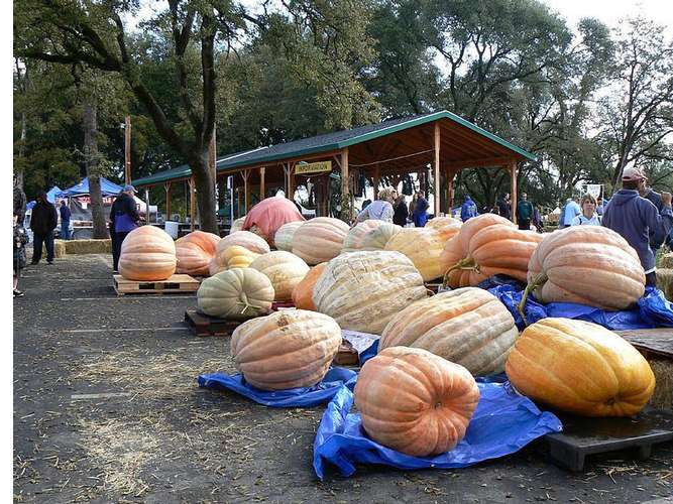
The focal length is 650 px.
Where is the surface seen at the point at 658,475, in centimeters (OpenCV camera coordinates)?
(143, 99, 285)

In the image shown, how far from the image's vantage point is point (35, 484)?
2.83 meters

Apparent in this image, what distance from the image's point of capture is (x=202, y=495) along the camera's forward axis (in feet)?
8.88

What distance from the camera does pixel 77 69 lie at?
1810 cm

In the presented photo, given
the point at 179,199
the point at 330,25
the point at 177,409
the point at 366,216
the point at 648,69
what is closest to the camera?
the point at 177,409

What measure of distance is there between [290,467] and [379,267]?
2.55 meters

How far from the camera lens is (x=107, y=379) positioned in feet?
15.1

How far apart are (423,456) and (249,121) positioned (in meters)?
36.2

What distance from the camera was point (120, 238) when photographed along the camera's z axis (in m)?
11.9

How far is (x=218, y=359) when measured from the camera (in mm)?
5203

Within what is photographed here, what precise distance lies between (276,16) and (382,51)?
19.6 metres

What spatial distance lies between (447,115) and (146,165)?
30667 mm

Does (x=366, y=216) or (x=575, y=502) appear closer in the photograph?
(x=575, y=502)

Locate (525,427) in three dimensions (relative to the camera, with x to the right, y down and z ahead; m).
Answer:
(0.94, 0.88, 3.20)

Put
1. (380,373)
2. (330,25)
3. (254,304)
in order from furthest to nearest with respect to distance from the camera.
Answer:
(330,25)
(254,304)
(380,373)

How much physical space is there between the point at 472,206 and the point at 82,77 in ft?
35.8

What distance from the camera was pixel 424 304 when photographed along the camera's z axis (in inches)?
164

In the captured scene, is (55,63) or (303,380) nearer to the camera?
(303,380)

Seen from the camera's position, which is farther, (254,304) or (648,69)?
(648,69)

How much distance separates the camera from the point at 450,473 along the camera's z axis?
9.60 ft

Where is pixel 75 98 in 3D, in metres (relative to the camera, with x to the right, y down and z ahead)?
(-7.25, -4.27, 18.10)

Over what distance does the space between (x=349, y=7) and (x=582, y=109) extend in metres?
22.1

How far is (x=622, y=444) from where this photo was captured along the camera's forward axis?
9.66ft
